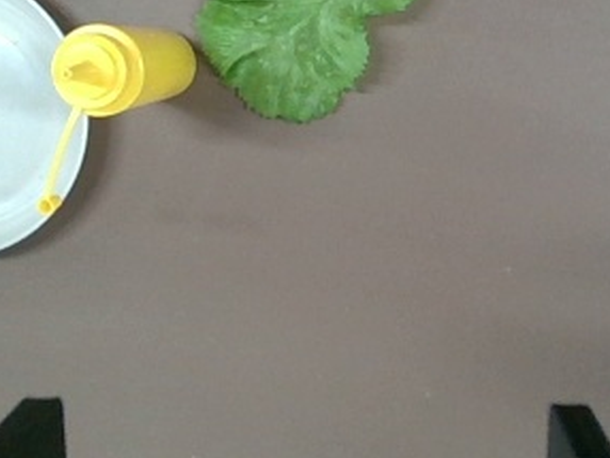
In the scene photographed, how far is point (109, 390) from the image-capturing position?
61.9cm

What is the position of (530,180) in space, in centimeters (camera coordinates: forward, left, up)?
(55.4, -15.4, 3.4)

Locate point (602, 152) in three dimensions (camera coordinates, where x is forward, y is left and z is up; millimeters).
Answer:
(545, -202, 52)

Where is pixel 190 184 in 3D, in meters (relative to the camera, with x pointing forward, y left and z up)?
(0.579, 0.078, 0.032)

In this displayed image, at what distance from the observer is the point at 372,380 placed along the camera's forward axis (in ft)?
1.958

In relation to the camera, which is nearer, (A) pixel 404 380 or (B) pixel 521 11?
(B) pixel 521 11

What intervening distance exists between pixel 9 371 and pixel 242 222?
202 millimetres

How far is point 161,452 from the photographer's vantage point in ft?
2.052

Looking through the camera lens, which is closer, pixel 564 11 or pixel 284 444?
pixel 564 11

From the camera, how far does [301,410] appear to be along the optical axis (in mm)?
607

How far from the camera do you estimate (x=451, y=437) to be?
1.970 ft

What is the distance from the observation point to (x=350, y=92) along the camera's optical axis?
0.552 metres

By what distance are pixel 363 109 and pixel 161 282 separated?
0.614 feet

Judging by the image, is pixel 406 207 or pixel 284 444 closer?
pixel 406 207

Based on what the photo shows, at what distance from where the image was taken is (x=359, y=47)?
20.62 inches

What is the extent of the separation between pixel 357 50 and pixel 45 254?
0.264 meters

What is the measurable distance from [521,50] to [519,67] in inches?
0.45

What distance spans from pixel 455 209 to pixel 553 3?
0.155 m

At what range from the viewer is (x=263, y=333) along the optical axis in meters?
0.597

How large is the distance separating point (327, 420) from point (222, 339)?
0.094 m

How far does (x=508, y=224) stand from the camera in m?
0.562
